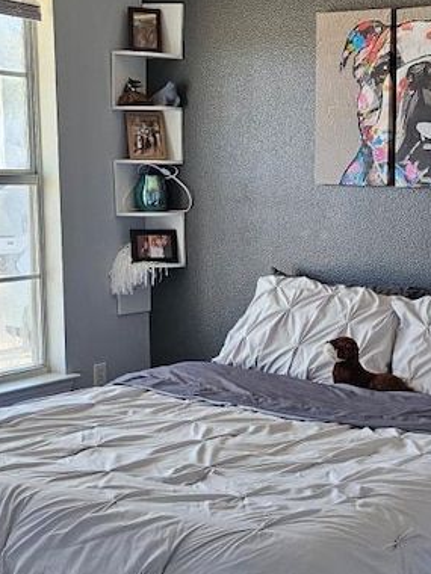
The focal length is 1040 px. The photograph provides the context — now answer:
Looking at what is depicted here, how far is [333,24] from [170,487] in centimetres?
237

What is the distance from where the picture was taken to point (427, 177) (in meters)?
4.01

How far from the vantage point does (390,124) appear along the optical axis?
4.09 m

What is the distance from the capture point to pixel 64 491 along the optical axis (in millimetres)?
2502

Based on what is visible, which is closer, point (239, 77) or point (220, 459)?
point (220, 459)

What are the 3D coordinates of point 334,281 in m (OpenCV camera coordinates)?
(0.50, -0.02, 4.31)

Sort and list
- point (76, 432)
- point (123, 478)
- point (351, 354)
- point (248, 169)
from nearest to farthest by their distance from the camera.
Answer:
point (123, 478) < point (76, 432) < point (351, 354) < point (248, 169)

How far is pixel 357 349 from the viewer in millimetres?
3699

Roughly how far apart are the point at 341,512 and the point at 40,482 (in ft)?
2.49

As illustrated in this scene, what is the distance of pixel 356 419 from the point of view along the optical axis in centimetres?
316

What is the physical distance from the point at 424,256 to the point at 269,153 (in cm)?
85

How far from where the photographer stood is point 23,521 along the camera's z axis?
243 cm

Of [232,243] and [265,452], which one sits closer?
[265,452]

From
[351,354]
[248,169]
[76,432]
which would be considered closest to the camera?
[76,432]

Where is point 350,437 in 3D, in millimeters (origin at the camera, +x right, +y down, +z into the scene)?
(393, 440, 2993)

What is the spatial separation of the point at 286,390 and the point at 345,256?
0.95 m

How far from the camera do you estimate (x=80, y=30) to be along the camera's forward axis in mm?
4471

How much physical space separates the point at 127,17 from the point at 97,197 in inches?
31.8

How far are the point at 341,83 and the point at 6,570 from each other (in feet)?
8.36

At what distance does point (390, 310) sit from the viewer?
383 cm

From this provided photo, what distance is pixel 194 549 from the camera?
218cm

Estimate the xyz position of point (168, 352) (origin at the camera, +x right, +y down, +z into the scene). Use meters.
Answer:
(-0.22, 0.31, 4.89)

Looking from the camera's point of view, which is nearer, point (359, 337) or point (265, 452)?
point (265, 452)
